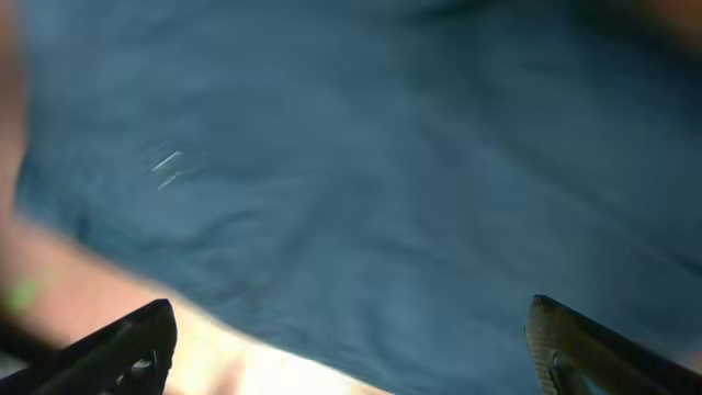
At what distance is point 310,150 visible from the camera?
24.2 centimetres

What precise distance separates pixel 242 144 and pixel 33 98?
0.171m

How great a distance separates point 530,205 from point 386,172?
9.5 cm

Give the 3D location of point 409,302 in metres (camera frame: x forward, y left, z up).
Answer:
(0.268, -0.047, -0.080)

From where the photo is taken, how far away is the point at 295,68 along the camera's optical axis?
8.88 inches

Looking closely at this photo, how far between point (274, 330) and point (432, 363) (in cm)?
13.3

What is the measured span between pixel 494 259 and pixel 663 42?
153mm

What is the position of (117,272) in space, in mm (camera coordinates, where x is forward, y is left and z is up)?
(312, 203, -68)

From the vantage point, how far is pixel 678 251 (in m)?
0.221

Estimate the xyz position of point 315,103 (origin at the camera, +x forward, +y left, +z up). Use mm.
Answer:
(231, 21, 60)

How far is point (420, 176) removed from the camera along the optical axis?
0.769ft

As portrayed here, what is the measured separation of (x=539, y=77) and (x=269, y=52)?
0.163 meters

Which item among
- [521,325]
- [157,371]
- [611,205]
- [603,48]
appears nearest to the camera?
[157,371]

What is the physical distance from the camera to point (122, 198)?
0.931 ft

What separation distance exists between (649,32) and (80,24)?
1.144 feet

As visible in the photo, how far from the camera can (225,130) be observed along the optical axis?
0.249 metres

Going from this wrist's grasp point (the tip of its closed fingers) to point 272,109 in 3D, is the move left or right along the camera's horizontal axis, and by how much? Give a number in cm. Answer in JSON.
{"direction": "left", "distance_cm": 5.0}

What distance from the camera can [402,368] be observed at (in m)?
0.291

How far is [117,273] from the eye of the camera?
312mm

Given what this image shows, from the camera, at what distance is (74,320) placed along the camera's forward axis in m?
0.343

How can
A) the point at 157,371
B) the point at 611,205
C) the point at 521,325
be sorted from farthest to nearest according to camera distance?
1. the point at 521,325
2. the point at 611,205
3. the point at 157,371

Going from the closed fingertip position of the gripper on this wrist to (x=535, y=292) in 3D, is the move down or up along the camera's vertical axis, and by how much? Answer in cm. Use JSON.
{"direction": "down", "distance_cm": 3.3}

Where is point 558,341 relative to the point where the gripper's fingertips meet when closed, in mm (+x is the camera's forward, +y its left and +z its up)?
(-14, -49, 1)

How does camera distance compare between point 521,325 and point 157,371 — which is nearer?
point 157,371

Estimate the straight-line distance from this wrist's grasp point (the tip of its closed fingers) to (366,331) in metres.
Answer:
0.204

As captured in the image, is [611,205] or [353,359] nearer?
[611,205]

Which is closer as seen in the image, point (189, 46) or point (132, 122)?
point (189, 46)
